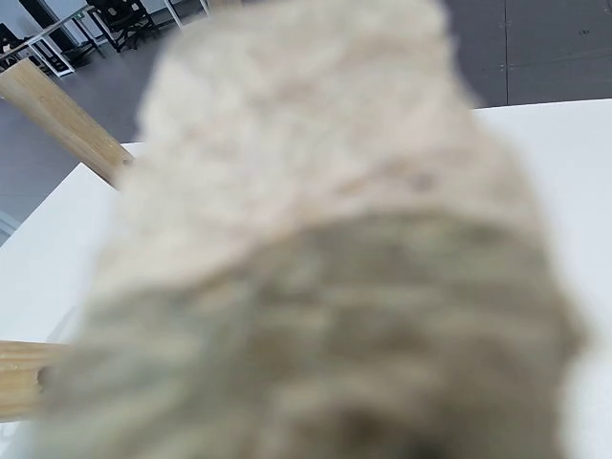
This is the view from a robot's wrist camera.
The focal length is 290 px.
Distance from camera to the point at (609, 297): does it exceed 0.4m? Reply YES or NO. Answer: NO.
